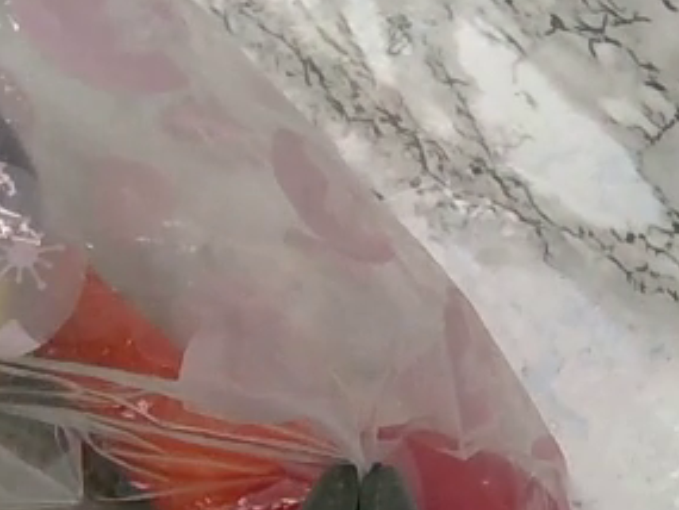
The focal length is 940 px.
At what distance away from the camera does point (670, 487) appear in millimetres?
231

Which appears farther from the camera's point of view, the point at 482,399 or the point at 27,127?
the point at 27,127

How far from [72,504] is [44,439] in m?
0.017

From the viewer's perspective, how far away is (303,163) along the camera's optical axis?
264 mm

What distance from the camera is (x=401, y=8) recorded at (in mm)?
266

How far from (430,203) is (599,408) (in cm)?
7.1

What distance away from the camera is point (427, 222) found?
10.06 inches

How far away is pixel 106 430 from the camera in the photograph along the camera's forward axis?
0.222m

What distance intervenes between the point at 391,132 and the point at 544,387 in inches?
3.18

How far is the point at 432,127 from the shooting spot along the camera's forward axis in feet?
0.850

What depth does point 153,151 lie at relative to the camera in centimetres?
26.9

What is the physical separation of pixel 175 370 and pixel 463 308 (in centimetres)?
7.6

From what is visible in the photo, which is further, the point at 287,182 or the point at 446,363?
the point at 287,182

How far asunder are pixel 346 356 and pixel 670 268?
87mm

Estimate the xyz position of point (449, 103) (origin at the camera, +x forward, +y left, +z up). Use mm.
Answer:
(259, -30, 41)

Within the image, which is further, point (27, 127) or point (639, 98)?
point (27, 127)

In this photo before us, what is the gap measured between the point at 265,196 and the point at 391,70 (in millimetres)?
49

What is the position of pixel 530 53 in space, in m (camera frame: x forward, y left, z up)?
(0.257, -0.052, 0.054)

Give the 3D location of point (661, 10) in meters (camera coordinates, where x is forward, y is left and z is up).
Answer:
(0.251, -0.086, 0.065)

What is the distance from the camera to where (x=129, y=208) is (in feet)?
0.845

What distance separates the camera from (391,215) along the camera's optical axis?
25.7cm
